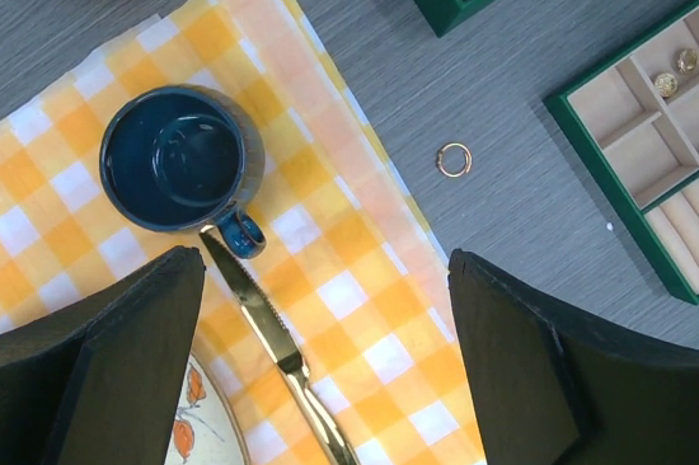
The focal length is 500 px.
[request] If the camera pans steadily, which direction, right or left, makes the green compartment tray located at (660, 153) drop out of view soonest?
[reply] left
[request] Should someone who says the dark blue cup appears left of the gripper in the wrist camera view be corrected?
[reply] no
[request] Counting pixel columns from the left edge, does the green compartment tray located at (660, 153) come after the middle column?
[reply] yes
